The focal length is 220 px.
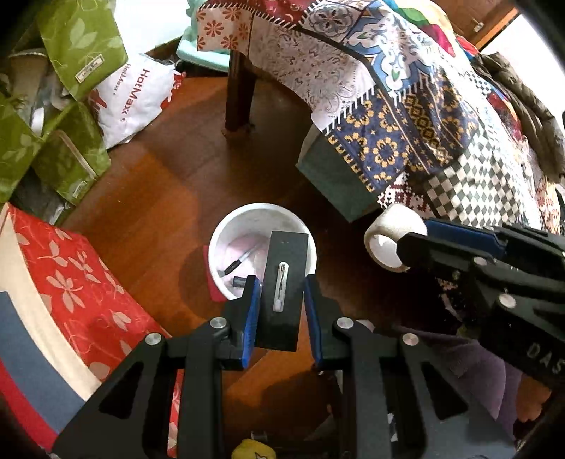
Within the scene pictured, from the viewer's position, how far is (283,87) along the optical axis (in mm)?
311

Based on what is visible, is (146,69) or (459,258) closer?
(459,258)

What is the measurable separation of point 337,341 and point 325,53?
0.33m

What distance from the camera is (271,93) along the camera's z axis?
0.69 m

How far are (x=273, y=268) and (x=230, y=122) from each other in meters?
0.57

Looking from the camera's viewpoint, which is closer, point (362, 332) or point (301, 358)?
point (362, 332)

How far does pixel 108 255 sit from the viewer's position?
0.45m

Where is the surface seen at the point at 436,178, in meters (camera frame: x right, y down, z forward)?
(0.218, -0.069, 0.246)

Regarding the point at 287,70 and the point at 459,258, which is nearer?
the point at 459,258

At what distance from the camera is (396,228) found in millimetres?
108

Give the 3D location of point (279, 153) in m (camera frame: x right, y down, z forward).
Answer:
(-0.009, -0.224, 0.636)

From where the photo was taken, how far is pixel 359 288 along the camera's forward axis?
59.5 centimetres

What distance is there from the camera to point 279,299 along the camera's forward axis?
0.380ft

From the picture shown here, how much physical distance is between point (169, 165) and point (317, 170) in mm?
418

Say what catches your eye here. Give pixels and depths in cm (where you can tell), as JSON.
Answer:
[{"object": "safety pin", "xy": [284, 282], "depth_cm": 12.0}, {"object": "white round bin", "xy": [247, 215], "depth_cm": 39.1}, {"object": "roll", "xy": [388, 240]}, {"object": "white HotMax bag", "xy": [134, 95], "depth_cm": 42.6}]

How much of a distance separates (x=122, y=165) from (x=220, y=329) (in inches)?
26.27

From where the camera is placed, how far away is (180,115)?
0.58 metres

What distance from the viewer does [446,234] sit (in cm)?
10.3
